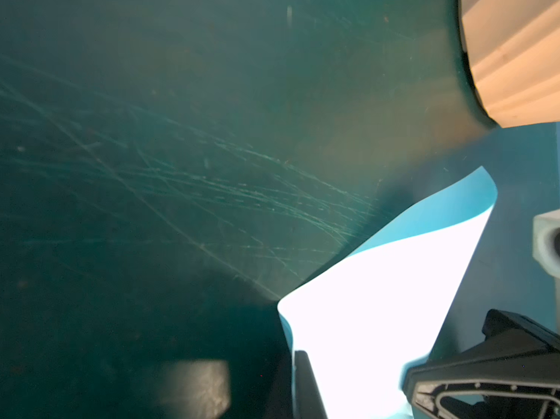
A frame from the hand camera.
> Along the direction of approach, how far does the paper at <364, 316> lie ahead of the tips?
2.2 cm
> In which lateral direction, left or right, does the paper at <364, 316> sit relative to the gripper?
right
